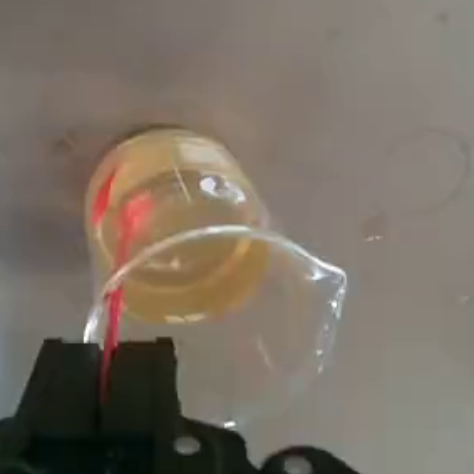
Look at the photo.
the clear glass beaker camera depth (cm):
27.1
